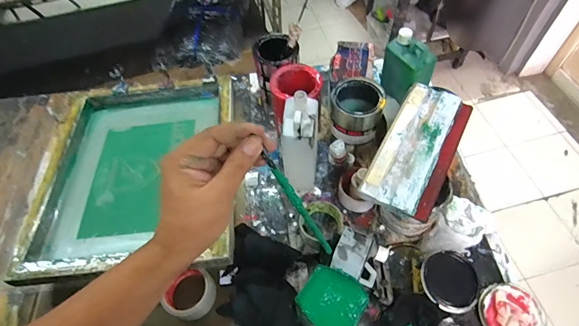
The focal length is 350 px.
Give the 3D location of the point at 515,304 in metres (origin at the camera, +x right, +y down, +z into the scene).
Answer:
(0.400, 0.250, 0.622)

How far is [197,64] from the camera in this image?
1.557 m

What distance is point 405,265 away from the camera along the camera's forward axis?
2.197ft

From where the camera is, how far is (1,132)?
96.0 cm

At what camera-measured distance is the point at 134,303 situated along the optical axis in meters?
0.317

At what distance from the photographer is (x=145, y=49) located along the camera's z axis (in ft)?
5.201

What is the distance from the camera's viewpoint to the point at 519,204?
1623 mm

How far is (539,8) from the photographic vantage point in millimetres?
1842

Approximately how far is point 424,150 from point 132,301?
500 mm

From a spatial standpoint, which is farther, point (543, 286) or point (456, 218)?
point (543, 286)

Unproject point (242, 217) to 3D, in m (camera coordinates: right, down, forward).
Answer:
(-0.103, 0.117, 0.763)

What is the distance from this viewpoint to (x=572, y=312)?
1394mm

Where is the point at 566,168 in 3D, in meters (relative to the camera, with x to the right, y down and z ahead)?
(1.380, 0.027, 1.748)

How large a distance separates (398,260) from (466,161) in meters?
1.287

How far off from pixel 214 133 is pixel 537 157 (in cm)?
199.7

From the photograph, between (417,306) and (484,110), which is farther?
(484,110)

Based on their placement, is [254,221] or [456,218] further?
[254,221]

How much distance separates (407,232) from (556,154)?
5.214ft

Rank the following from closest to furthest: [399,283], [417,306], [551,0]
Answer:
[417,306] → [399,283] → [551,0]

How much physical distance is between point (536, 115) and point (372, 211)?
1736 mm

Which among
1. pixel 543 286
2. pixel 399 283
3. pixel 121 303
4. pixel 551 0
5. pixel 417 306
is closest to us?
pixel 121 303

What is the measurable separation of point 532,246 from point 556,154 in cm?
57.4

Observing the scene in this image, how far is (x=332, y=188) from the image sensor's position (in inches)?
30.20
